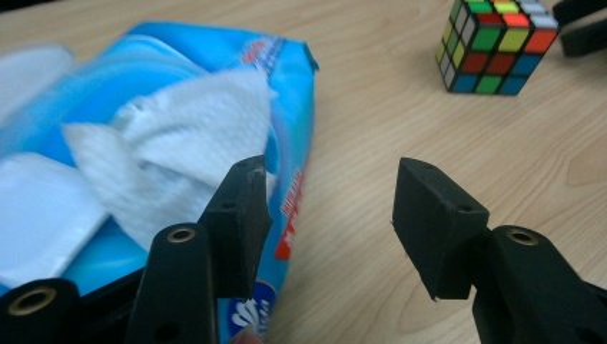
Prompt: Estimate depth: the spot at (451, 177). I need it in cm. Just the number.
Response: 19.9

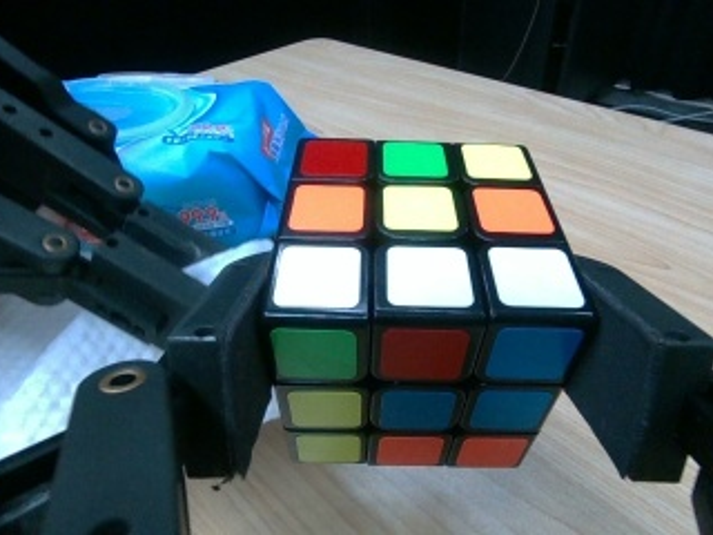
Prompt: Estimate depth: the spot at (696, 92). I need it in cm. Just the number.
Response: 177.3

